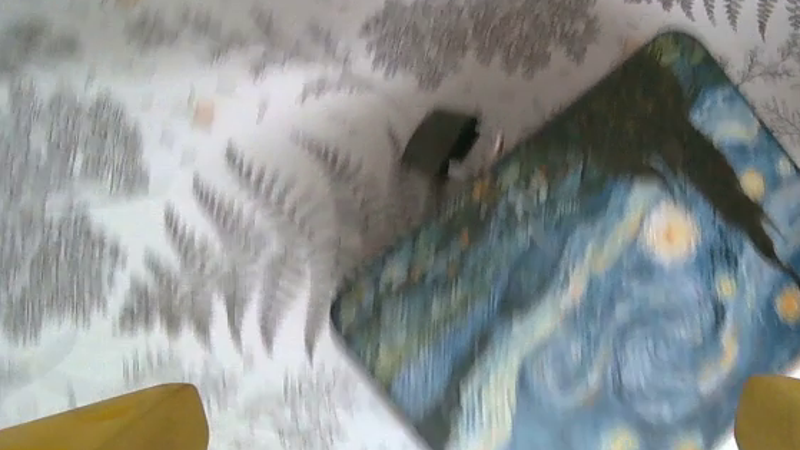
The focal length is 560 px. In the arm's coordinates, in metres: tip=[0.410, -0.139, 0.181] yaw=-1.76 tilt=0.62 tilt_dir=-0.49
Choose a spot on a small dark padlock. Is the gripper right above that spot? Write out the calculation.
Small dark padlock: at (442, 141)
Going straight down, the gripper lands at: (414, 342)
Error right in the picture ≈ 0.019 m
Error up in the picture ≈ 0.081 m
Picture right, in the arm's axes = (cos(yaw), sin(yaw)) = (cos(-1.76), sin(-1.76)) = (-0.188, -0.982)
Picture up, in the arm's axes = (-sin(yaw), cos(yaw)) = (0.982, -0.188)
Move = error right × picture right + error up × picture up = 0.019 × (-0.188, -0.982) + 0.081 × (0.982, -0.188) = (0.076, -0.034) m
Goal = tip + move = (0.410, -0.139) + (0.076, -0.034) = (0.486, -0.173) m
Length of the move = √(0.076² + (-0.034)²) = 0.083 m
Lined up (within 0.02 m)? 0.083 ≥ 0.02, so no
